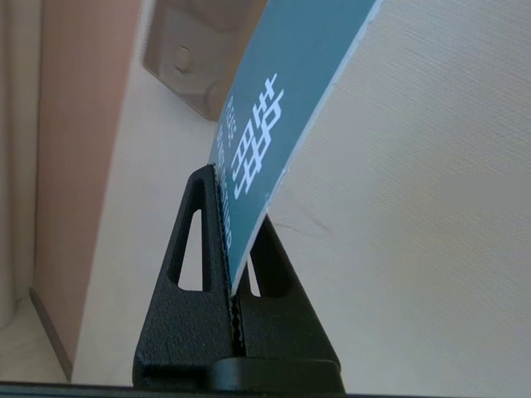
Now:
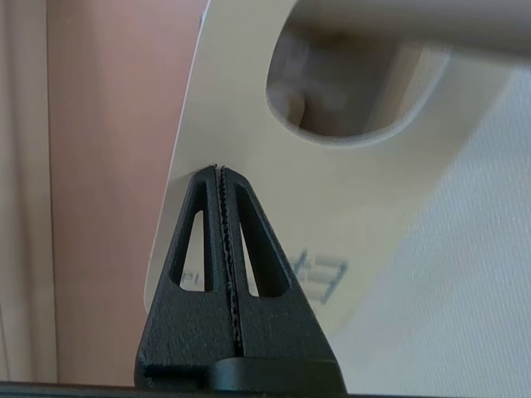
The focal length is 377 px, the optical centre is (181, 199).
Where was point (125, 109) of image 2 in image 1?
out of view
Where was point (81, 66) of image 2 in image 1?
out of view
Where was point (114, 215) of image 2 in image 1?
[94, 60]
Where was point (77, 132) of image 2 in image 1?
out of view
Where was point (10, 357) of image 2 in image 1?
out of view
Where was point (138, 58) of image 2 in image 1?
out of view
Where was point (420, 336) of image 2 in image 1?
[310, 134]
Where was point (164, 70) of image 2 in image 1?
out of view
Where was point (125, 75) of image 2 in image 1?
out of view
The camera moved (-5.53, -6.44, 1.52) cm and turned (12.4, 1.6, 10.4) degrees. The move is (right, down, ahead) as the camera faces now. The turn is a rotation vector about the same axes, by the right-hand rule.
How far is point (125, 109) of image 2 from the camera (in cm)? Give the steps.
Match in image 1: out of view, so can't triangulate
Estimated depth ≈ 38.4 cm
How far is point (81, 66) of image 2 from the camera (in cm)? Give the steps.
Match in image 1: out of view, so can't triangulate
Estimated depth ≈ 42.1 cm
